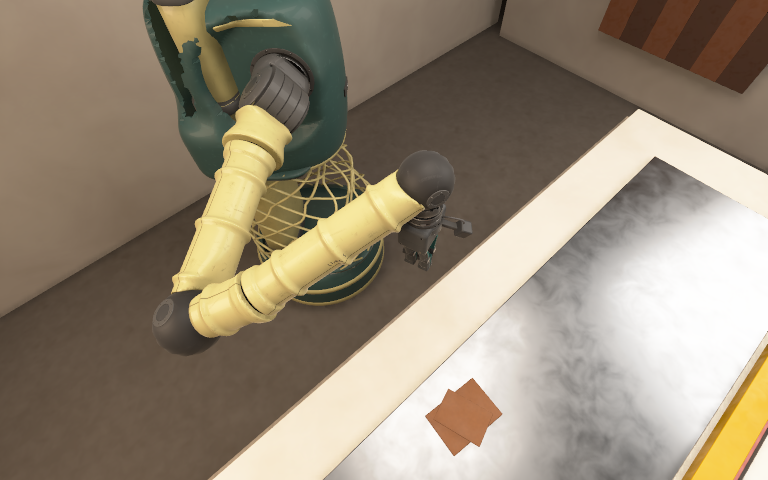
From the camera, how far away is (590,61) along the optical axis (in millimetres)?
2492

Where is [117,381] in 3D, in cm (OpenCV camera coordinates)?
(-107.9, 57.3, 163.0)

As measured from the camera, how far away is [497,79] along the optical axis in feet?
8.565

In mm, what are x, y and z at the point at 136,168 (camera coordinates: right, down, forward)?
(-1102, -318, 1792)

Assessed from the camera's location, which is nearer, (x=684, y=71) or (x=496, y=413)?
(x=496, y=413)

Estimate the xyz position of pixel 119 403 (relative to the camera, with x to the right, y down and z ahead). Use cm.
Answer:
(-104.0, 64.3, 158.3)

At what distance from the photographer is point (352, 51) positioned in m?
2.212

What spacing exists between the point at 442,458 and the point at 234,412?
1.065 m

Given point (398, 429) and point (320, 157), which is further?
point (320, 157)

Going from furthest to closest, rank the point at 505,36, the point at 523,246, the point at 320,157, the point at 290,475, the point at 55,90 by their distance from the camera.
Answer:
1. the point at 505,36
2. the point at 55,90
3. the point at 320,157
4. the point at 523,246
5. the point at 290,475

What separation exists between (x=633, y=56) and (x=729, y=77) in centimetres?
50.2

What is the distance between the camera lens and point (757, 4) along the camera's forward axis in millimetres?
1717

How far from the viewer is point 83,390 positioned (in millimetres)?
1614

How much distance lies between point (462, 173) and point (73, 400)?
2.019 meters

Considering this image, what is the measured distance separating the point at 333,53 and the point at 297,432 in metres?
0.879

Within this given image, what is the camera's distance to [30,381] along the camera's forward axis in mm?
1640

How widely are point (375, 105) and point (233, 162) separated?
1843 mm

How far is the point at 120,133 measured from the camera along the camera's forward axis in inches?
65.01

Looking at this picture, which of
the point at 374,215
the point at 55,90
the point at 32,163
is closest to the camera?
the point at 374,215

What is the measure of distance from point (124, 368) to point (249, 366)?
0.519 m

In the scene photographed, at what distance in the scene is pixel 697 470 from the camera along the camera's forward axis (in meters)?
0.725

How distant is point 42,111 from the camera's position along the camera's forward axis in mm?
1424

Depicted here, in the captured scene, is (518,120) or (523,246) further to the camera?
(518,120)
